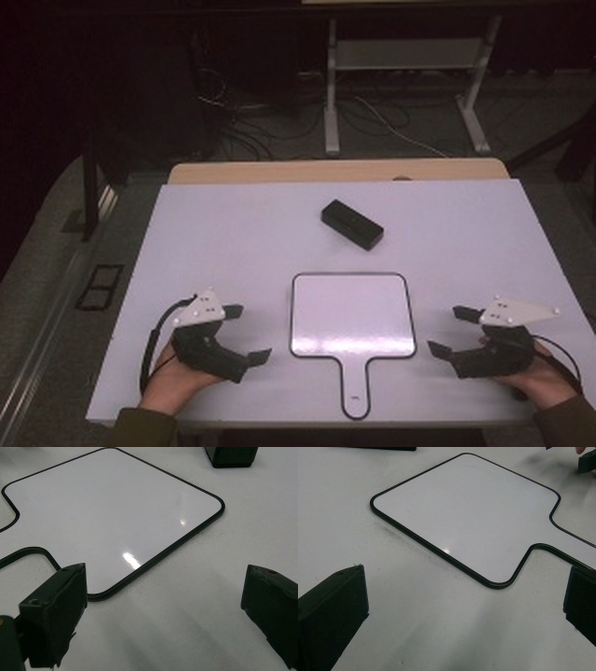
Between the board near (x=105, y=512) and the spot at pixel (x=198, y=611), the lens is nearest to the spot at pixel (x=198, y=611).
Between the spot at pixel (x=161, y=616) and the spot at pixel (x=150, y=567), the nearer to the camera turns out to be the spot at pixel (x=161, y=616).
Of the spot at pixel (x=193, y=615) and the spot at pixel (x=54, y=563), the one nearer the lens is the spot at pixel (x=193, y=615).
The spot at pixel (x=133, y=655) has a depth from the camera of 11.5 cm.
The spot at pixel (x=261, y=661) sits 11.2 cm from the camera.
